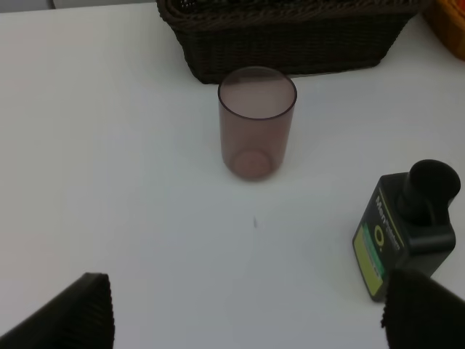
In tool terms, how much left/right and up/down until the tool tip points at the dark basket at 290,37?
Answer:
Right by 57 millimetres and up by 27 millimetres.
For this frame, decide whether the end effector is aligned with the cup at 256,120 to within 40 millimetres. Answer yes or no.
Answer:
Yes.
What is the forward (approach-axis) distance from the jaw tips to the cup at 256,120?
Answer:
237 millimetres.
